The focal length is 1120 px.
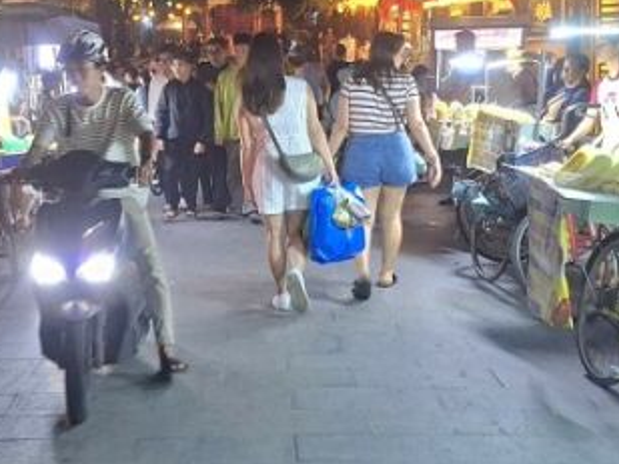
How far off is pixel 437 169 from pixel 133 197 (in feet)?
10.1

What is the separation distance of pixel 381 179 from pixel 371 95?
2.04ft

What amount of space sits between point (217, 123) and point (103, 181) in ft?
22.6

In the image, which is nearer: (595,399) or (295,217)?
(595,399)

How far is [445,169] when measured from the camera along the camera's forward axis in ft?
49.5

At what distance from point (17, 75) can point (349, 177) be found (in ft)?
33.7

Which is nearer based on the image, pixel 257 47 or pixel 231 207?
pixel 257 47

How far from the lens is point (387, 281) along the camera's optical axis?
8785mm

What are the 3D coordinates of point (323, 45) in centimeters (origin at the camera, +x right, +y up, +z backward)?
(48, 630, -3806)

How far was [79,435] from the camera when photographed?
5543 millimetres

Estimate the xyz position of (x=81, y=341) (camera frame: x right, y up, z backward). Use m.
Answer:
(-1.12, -0.54, -5.57)

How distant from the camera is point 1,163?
9749 millimetres

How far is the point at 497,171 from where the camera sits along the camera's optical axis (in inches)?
354

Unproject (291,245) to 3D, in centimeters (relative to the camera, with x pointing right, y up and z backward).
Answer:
(-13, -9, -799)

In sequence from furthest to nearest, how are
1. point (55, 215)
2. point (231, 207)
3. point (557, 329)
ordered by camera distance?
point (231, 207), point (557, 329), point (55, 215)

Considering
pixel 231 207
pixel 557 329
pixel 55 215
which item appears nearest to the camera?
pixel 55 215

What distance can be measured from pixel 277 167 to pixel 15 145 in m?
3.66

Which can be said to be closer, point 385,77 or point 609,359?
point 609,359

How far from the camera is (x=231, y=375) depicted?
651cm

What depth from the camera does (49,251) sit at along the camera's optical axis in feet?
18.3

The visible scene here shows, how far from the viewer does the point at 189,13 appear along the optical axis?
6128 centimetres

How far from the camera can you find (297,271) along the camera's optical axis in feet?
25.7

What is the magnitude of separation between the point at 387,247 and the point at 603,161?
2803mm
